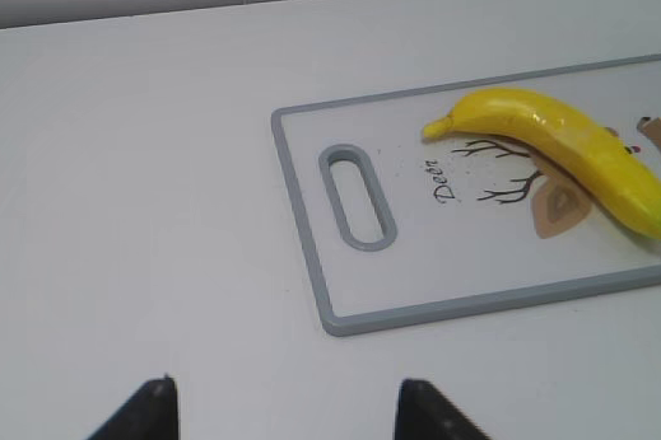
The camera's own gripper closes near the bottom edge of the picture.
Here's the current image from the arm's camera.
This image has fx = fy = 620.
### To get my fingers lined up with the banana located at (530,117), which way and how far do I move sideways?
right: 18.4 cm

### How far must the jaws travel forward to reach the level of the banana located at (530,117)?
37.0 cm

